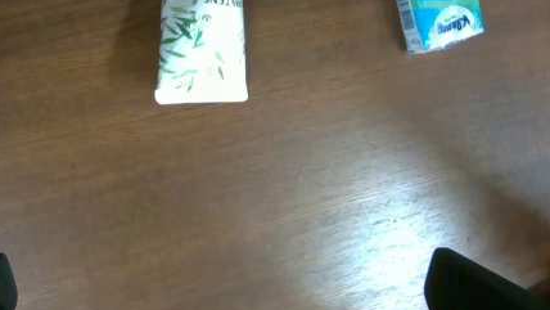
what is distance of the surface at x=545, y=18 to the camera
393 millimetres.
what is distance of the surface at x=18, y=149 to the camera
265 millimetres.
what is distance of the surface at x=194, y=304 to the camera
326 millimetres.
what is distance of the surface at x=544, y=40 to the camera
396 millimetres.
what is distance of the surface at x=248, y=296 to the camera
341 millimetres.
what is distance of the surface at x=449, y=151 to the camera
382 millimetres.
